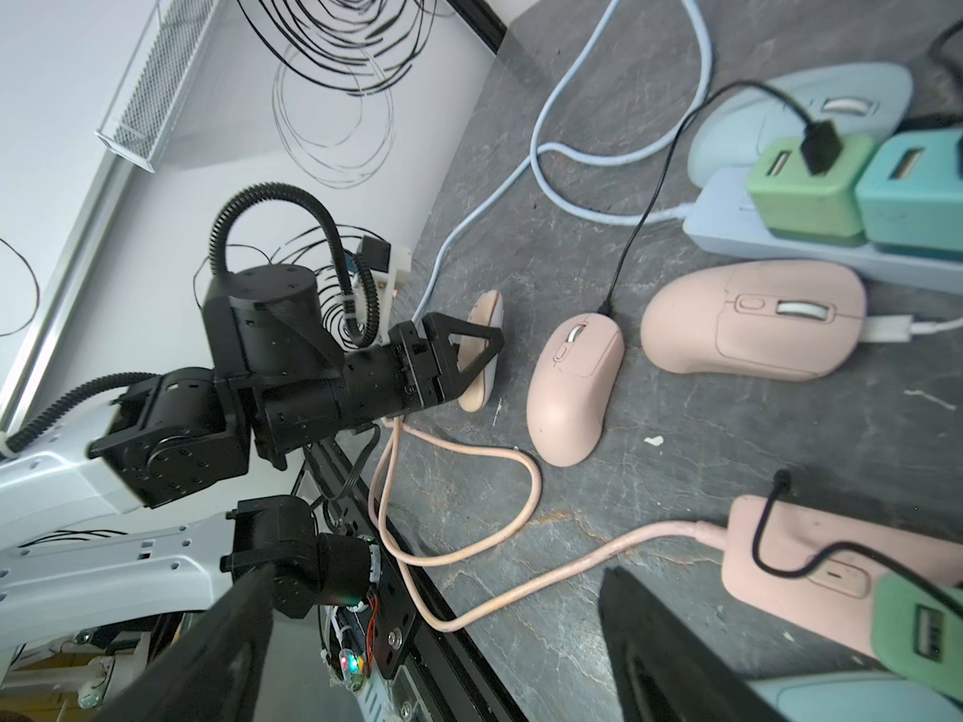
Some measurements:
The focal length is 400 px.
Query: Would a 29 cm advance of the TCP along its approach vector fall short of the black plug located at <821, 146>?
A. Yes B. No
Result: B
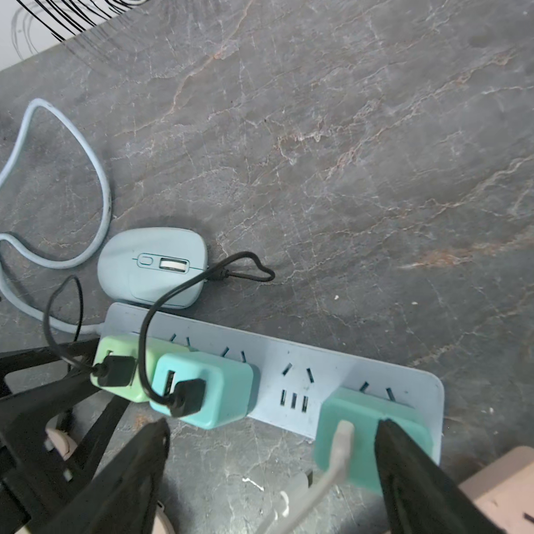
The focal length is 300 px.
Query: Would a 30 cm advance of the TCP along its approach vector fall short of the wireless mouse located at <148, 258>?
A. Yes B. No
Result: B
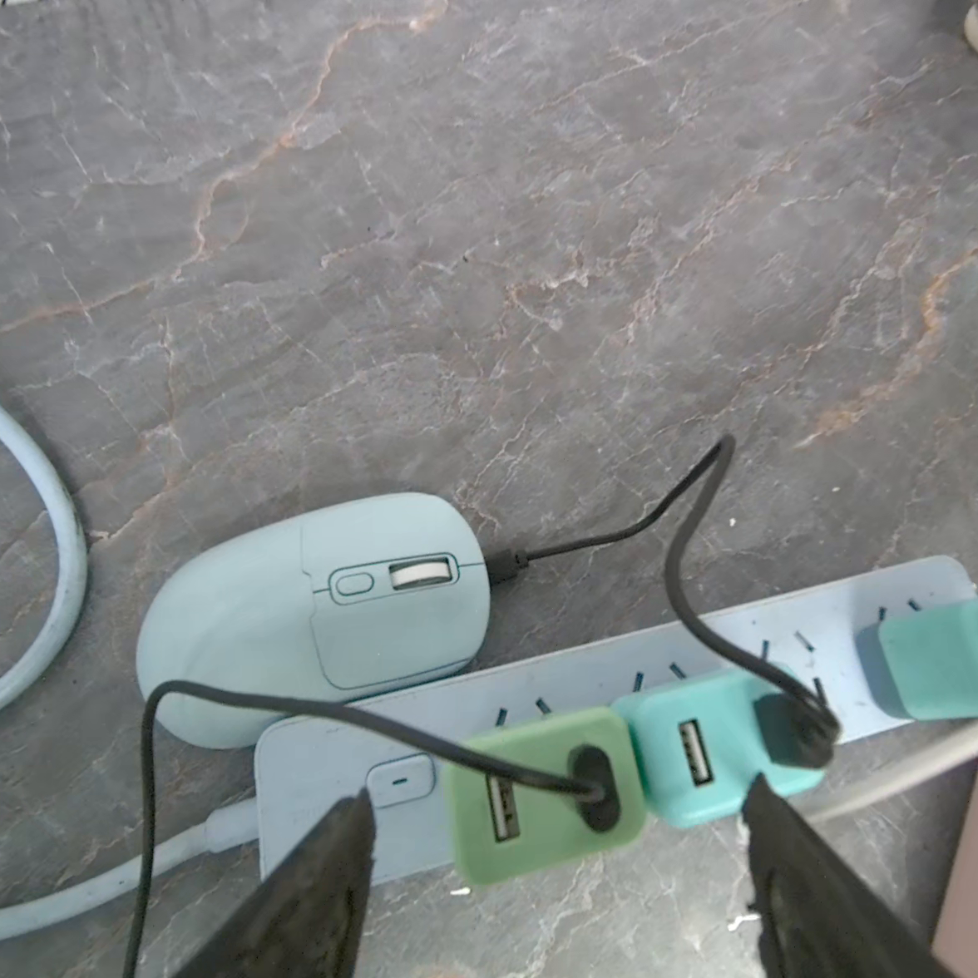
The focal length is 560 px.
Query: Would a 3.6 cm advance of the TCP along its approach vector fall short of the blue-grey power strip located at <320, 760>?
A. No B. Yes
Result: B
